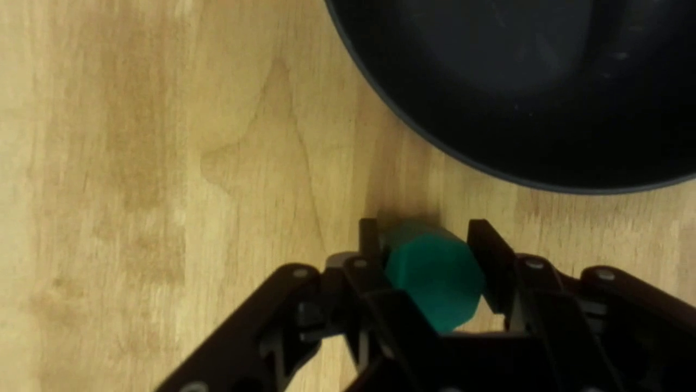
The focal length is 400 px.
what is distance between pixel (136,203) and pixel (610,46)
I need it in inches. The distance is about 8.9 inches.
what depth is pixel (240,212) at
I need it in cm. It's roughly 19.0 centimetres from the lens.
